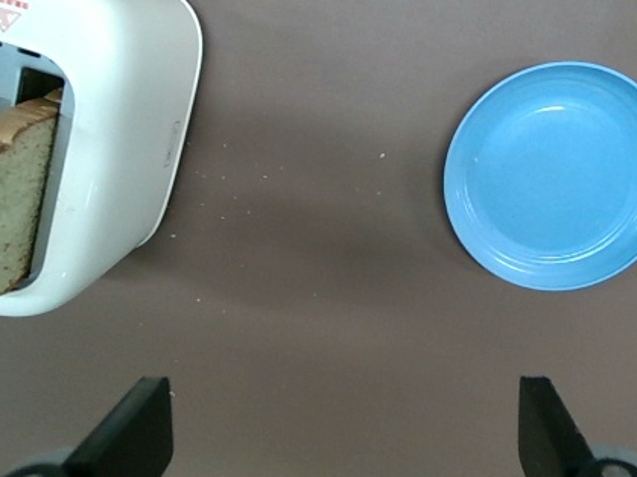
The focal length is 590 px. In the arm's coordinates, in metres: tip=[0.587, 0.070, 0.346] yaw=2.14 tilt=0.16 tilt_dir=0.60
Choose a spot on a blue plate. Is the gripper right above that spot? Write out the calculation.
Blue plate: pixel (564, 167)
Spot straight below the gripper: (370, 138)
Error right in the image ≈ 0.168 m
Error up in the image ≈ -0.028 m
Image right, in the arm's axes = (cos(yaw), sin(yaw)) = (cos(2.14), sin(2.14)) = (-0.539, 0.842)
Image up, in the arm's axes = (-sin(yaw), cos(yaw)) = (-0.842, -0.539)
Move = error right × image right + error up × image up = 0.168 × (-0.539, 0.842) + (-0.028) × (-0.842, -0.539) = (-0.067, 0.157) m
New position = tip + move = (0.587, 0.070) + (-0.067, 0.157) = (0.520, 0.227) m
Distance to move = √((-0.067)² + 0.157²) = 0.171 m
Lined up (within 0.02 m)? 0.171 ≥ 0.02, so no
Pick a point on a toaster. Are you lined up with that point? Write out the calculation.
Toaster: pixel (40, 22)
Spot straight below the gripper: (370, 138)
Error right in the image ≈ -0.180 m
Error up in the image ≈ 0.103 m
Image right, in the arm's axes = (cos(yaw), sin(yaw)) = (cos(2.14), sin(2.14)) = (-0.539, 0.842)
Image up, in the arm's axes = (-sin(yaw), cos(yaw)) = (-0.842, -0.539)
Move = error right × image right + error up × image up = -0.180 × (-0.539, 0.842) + 0.103 × (-0.842, -0.539) = (0.010, -0.207) m
New position = tip + move = (0.587, 0.070) + (0.010, -0.207) = (0.597, -0.137) m
Distance to move = √(0.010² + (-0.207)²) = 0.207 m
Lined up (within 0.02 m)? 0.207 ≥ 0.02, so no
